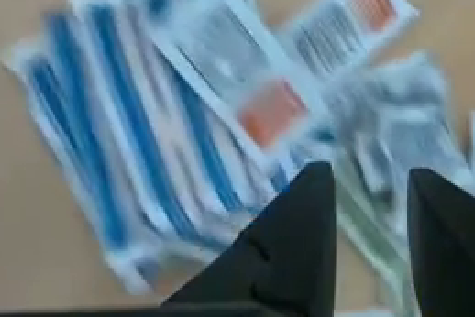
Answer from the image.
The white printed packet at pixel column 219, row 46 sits 8 inches from the camera.
